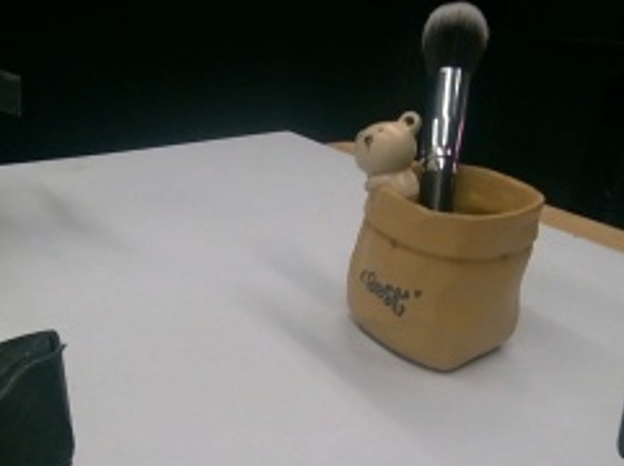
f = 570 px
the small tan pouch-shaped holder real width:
3 inches
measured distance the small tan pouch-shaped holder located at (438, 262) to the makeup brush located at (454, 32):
5 inches
